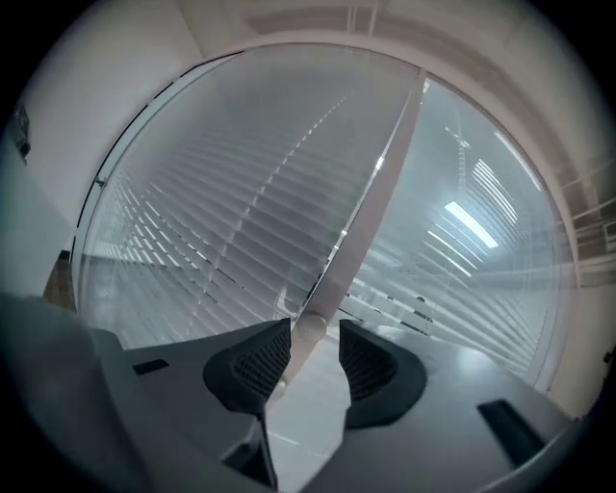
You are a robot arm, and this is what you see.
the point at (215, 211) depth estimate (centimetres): 23.1
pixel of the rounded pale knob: (311, 331)
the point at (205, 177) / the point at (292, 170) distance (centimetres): 19.1
